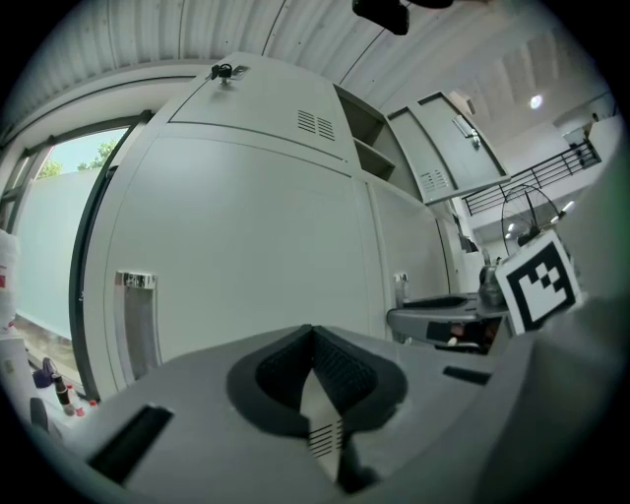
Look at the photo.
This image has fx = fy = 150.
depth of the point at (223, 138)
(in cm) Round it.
About 13 centimetres
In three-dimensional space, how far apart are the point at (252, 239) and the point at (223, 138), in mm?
About 128 millimetres
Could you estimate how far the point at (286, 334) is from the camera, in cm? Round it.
About 9 centimetres
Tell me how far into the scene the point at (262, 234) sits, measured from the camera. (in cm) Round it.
About 13 centimetres
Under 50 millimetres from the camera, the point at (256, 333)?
No
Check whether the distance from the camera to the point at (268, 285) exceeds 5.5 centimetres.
Yes
